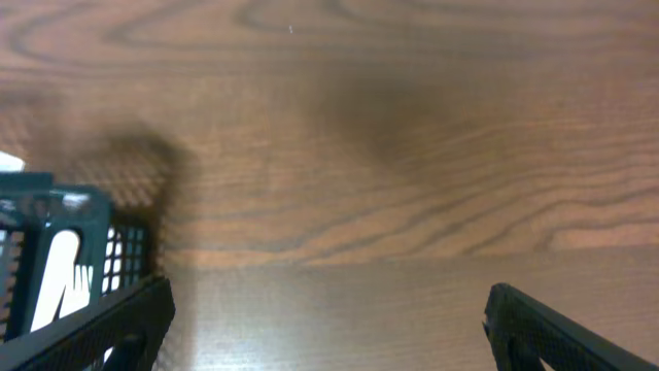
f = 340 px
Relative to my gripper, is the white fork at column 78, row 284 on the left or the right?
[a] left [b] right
a
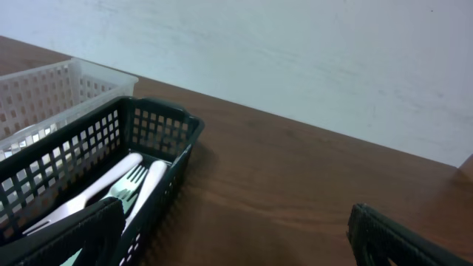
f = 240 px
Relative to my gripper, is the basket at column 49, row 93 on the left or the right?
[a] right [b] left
b
